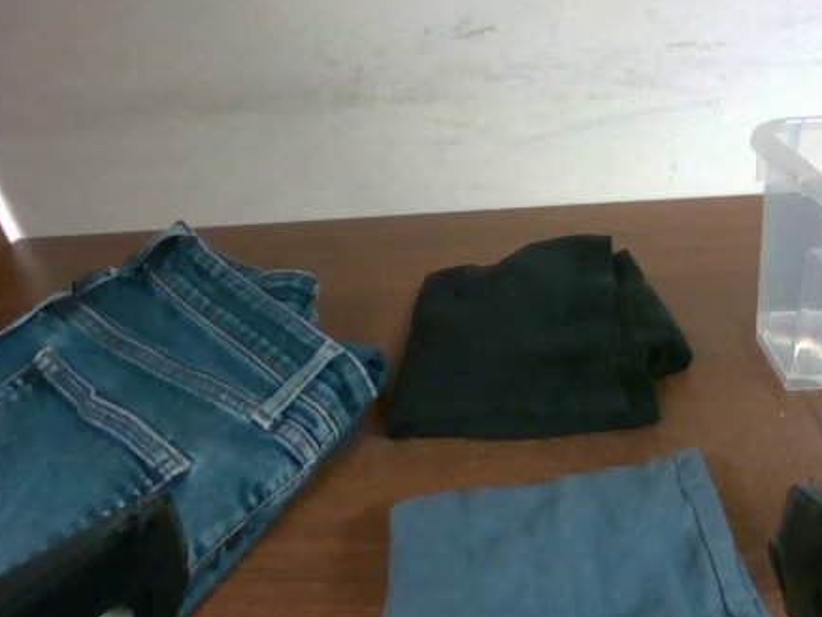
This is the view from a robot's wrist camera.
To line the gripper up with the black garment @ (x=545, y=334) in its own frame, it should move 38 millimeters to the right and 121 millimeters down.
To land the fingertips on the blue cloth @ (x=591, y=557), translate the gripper 41 millimeters to the right, 120 millimeters down and 99 millimeters forward.
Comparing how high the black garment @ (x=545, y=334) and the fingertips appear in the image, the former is higher.
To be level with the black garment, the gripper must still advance 281 millimeters.
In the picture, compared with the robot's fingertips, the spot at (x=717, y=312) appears higher.
